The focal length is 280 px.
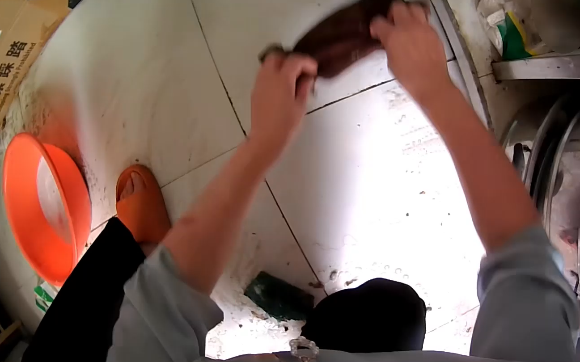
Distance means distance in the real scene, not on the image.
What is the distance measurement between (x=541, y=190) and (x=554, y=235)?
0.252 ft

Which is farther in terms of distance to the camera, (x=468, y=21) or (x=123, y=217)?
(x=123, y=217)

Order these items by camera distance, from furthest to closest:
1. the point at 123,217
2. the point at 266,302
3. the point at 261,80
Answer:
1. the point at 266,302
2. the point at 123,217
3. the point at 261,80

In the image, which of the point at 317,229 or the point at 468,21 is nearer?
the point at 468,21

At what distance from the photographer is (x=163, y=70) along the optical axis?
439 mm

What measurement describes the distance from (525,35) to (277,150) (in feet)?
1.32

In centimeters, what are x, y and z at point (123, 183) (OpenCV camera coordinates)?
(-32.7, 0.5, 46.4)

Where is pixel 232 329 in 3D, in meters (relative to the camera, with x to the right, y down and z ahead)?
(-0.145, 0.340, 0.563)

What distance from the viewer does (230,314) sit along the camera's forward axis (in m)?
0.55

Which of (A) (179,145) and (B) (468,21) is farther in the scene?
(A) (179,145)

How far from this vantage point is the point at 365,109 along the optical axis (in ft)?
1.45

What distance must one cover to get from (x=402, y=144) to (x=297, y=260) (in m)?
0.29

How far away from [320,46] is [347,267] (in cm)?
39.9

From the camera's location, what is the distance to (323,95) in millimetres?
444

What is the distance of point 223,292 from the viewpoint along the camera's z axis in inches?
21.31

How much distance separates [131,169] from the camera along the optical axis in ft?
1.52

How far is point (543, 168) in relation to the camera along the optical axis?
0.27 meters

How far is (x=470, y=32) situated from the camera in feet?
1.06

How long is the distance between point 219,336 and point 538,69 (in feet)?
2.62

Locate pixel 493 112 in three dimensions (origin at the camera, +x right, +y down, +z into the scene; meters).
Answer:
(0.328, -0.117, 0.350)

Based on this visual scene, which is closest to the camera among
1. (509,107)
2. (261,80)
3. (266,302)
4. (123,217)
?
(261,80)

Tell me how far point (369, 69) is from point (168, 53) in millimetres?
365

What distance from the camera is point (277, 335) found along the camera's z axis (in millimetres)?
556
